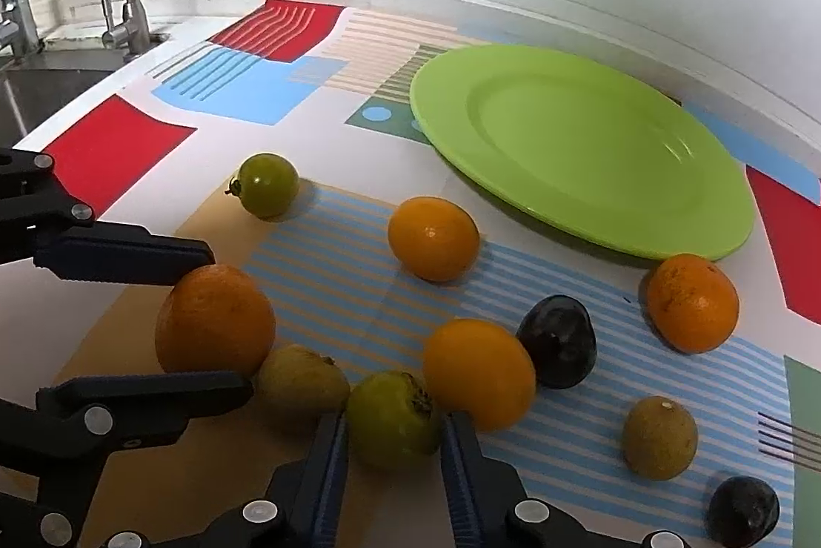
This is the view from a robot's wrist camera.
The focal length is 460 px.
Q1. The yellowish fruit at (303,386) width, in cm? Answer in JSON.
A1. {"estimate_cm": 2.6}

Q2. Is it the green plate or the green fruit at (393,420) that's farther from the camera? Answer in JSON.
A2. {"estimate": "green plate"}

Q3. Between the yellowish fruit at (303,386) and the green fruit at (393,420), what's the distance, in cm? Answer in JSON.
A3. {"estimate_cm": 2.7}

